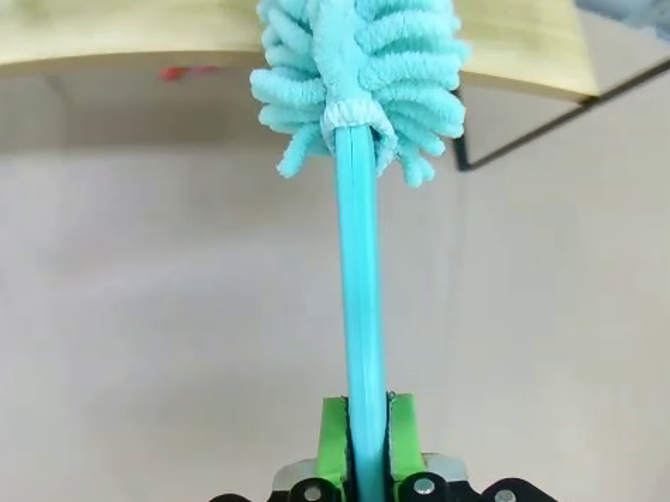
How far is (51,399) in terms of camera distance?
0.300 m

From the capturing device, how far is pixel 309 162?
0.374m

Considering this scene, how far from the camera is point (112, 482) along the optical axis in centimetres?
30.4

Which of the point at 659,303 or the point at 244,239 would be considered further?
the point at 659,303

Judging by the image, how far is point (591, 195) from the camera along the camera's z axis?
450 mm

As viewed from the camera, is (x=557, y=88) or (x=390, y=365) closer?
(x=557, y=88)

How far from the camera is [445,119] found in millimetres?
142

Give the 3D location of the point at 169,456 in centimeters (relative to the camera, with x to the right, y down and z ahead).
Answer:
(-11.3, 13.9, 31.8)

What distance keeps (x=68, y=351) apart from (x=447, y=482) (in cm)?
29.1

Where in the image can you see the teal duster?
[357,33]

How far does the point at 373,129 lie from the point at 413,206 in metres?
0.262

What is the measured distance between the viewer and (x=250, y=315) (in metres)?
0.346

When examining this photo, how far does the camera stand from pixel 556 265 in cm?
42.6

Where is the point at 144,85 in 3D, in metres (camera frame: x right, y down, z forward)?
(-0.139, -0.123, 0.346)

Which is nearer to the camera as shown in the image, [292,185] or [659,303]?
[292,185]

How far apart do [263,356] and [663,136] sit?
19.81 inches

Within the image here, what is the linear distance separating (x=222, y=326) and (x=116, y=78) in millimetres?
198

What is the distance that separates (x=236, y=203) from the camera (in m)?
0.354
